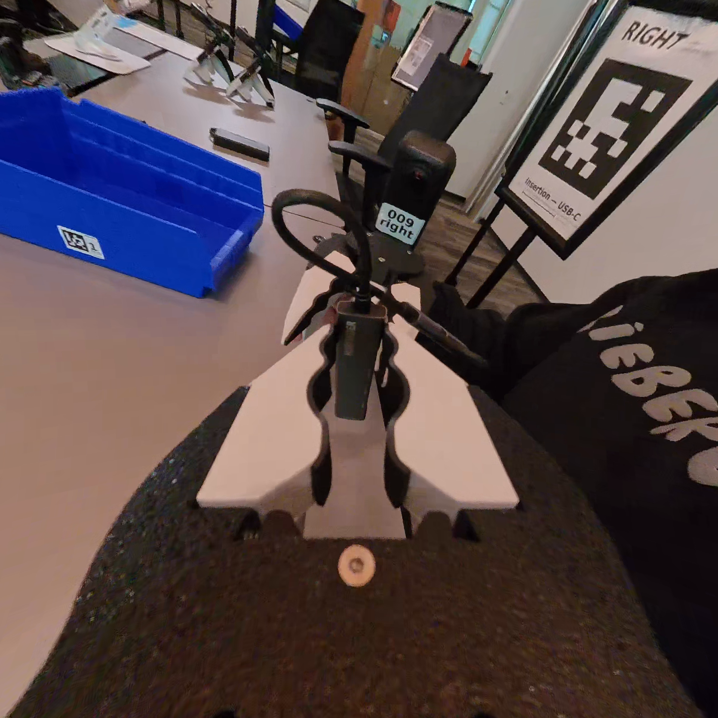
- Could you estimate how far the spot at x=17, y=574 is from the camera?
- Around 197 millimetres.
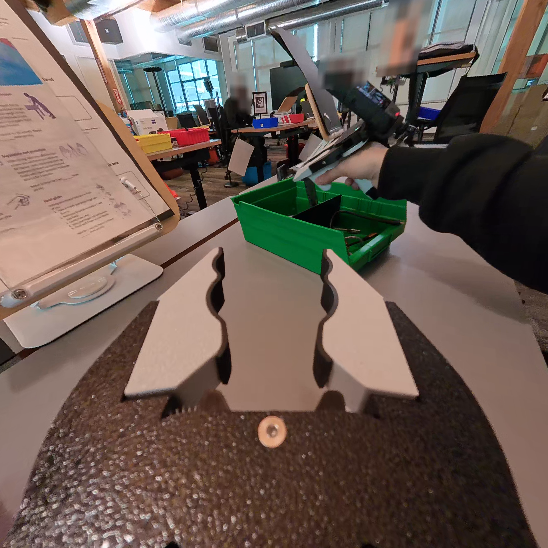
- Could you estimate how far the black divider seen at x=320, y=212 is from the camera?
- Around 495 millimetres.
